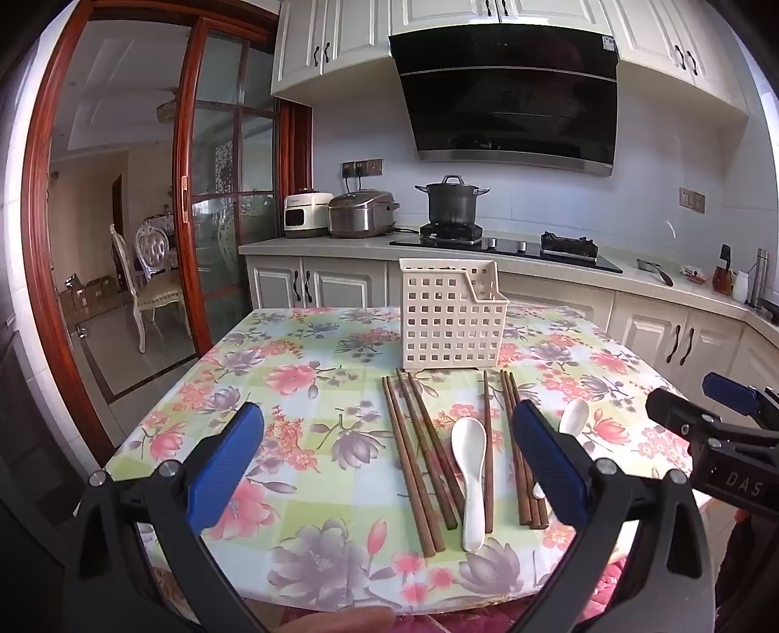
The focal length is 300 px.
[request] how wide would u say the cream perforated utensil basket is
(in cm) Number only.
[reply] 14.2
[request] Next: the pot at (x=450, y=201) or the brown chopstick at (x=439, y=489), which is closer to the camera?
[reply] brown chopstick
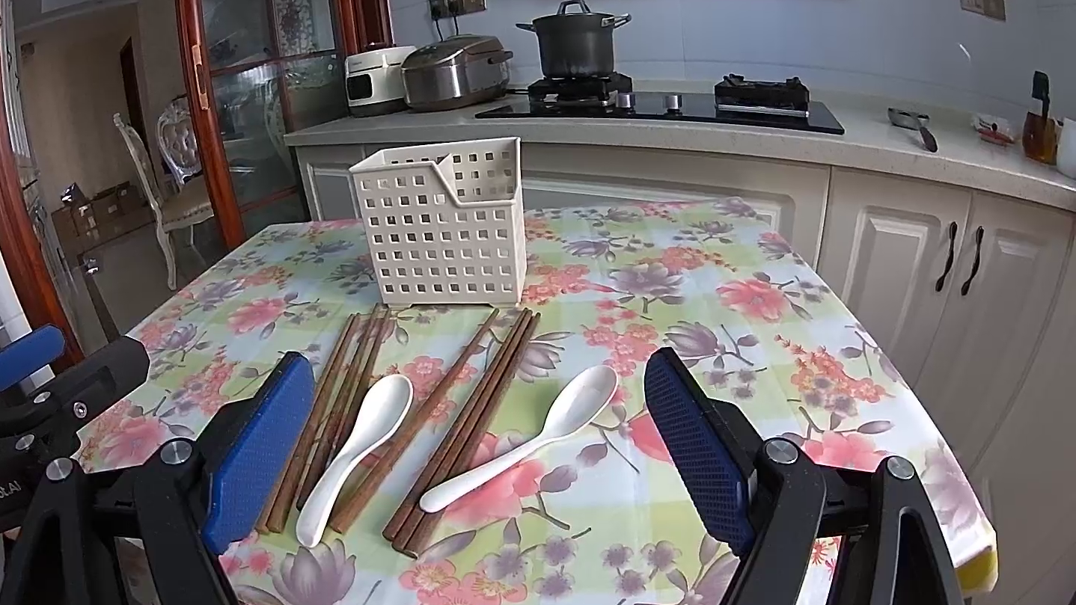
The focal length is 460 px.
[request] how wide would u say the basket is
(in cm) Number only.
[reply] 14.7
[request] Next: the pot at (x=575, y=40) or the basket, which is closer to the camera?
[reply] basket
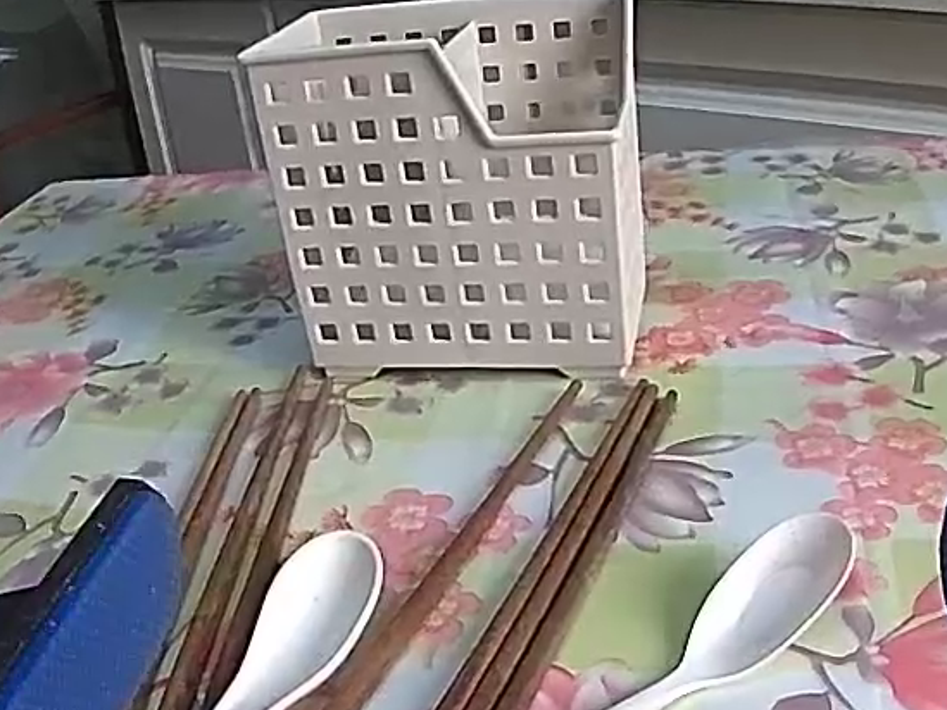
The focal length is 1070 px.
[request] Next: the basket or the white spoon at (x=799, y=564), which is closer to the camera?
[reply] white spoon
